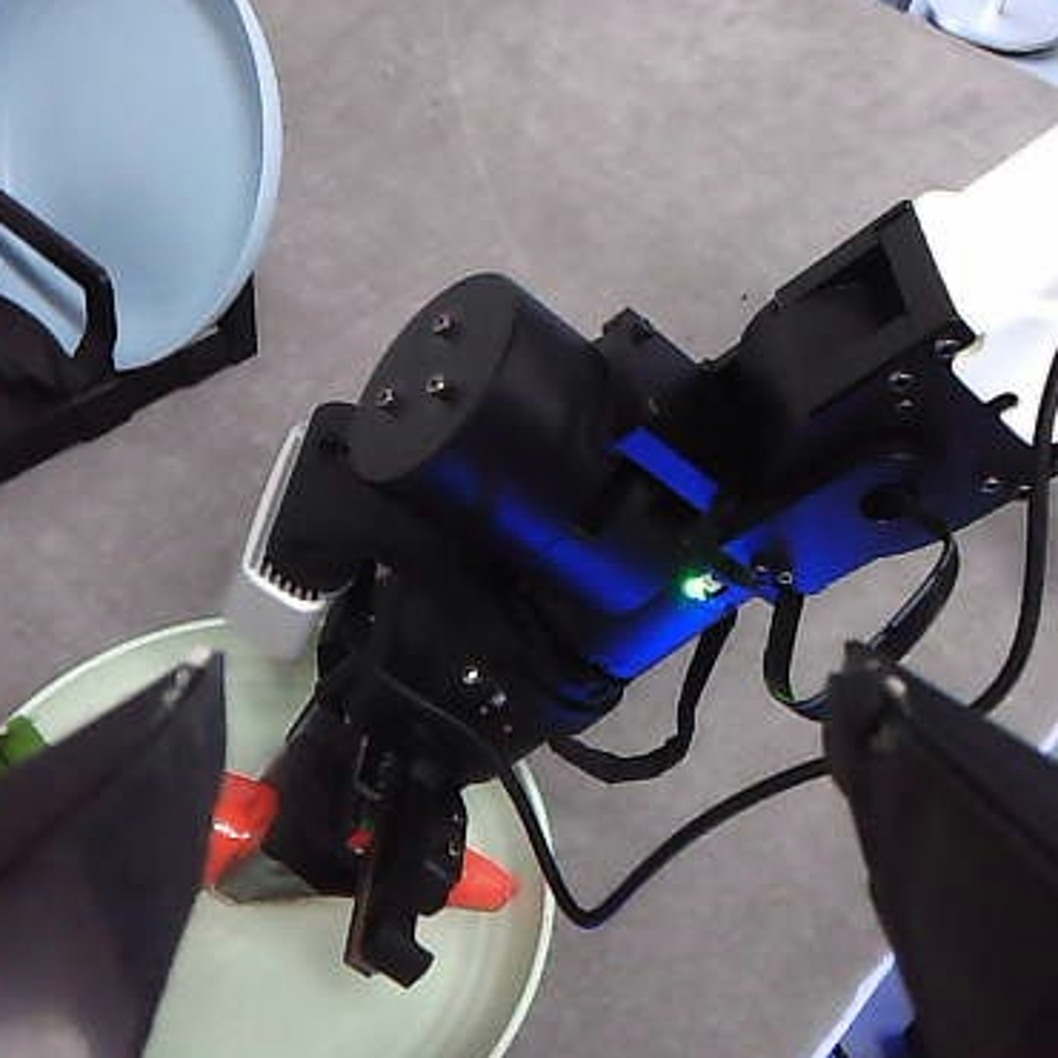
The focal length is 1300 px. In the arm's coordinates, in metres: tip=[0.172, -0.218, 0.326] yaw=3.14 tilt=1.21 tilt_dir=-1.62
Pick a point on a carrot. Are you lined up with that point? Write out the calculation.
Carrot: at (250, 822)
Going straight down, the gripper lands: below the image
Offset right in the image ≈ -0.060 m
Offset up in the image ≈ 0.140 m
Image right, in the arm's axes = (cos(yaw), sin(yaw)) = (cos(3.14), sin(3.14)) = (-1.000, 0.002)
Image up, in the arm's axes = (-sin(yaw), cos(yaw)) = (-0.002, -1.000)
Move = offset right × image right + offset up × image up = -0.060 × (-1.000, 0.002) + 0.140 × (-0.002, -1.000) = (0.060, -0.140) m
Goal = tip + move = (0.172, -0.218) + (0.060, -0.140) = (0.232, -0.358) m
Length of the move = √(0.060² + (-0.140)²) = 0.152 m
Lined up (within 0.02 m)? 0.152 ≥ 0.02, so no
